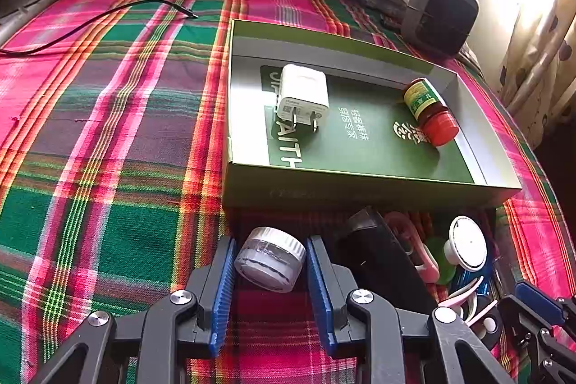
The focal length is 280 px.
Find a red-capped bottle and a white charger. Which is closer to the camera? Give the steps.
Red-capped bottle: at (431, 112), depth: about 19.4 cm
White charger: at (303, 94), depth: about 17.3 cm
Comparison: 17.3 < 19.4
Closer: white charger
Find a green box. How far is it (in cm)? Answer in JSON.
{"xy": [358, 182], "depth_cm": 12.5}
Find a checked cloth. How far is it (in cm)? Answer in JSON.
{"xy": [88, 182], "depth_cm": 12.9}
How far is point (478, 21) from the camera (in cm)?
46.1
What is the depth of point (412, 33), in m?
0.342
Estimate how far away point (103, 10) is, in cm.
24.6
